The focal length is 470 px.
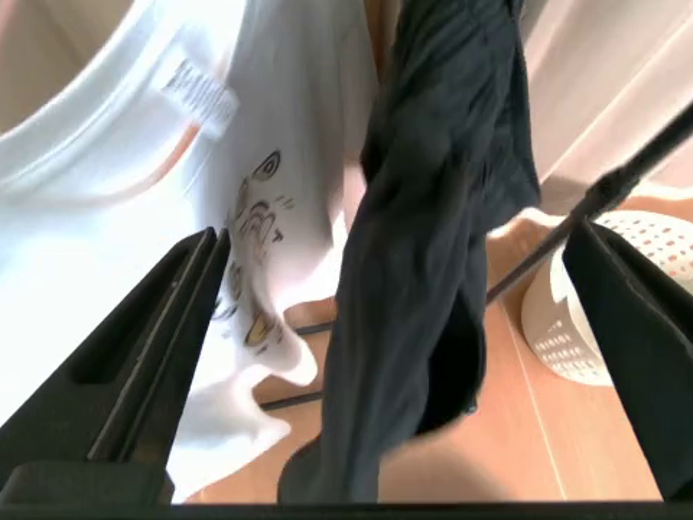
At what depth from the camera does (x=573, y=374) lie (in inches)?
42.85

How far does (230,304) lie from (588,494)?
110.3 centimetres

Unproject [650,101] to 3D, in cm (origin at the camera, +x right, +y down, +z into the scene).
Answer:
(57.3, -29.8, 85.5)

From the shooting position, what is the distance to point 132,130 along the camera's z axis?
8.39 inches

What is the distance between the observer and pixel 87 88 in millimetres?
183

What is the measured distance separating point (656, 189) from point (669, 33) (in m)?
0.84

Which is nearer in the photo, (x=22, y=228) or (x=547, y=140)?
(x=22, y=228)

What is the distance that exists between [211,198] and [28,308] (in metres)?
0.14

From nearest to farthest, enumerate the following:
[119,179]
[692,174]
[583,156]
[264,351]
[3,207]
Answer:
1. [3,207]
2. [119,179]
3. [264,351]
4. [583,156]
5. [692,174]

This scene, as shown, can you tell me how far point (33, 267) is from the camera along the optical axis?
7.76 inches

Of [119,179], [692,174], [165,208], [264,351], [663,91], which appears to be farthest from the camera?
[692,174]

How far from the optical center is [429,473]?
44.07 inches

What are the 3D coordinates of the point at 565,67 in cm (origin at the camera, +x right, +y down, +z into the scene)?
(36.5, -32.1, 76.2)

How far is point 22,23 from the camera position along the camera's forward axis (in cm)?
45.0

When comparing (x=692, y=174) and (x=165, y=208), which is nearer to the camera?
(x=165, y=208)

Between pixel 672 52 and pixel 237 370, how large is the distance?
0.82 metres

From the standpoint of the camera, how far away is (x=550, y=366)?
1161 mm

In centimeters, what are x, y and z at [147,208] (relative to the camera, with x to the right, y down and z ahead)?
(-10.4, -2.7, 24.8)

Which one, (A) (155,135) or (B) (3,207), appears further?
(A) (155,135)

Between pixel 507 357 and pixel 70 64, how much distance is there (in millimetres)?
1119

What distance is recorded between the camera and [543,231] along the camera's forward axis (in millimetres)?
1340

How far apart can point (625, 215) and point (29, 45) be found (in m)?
1.12

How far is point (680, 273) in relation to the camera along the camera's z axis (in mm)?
1082
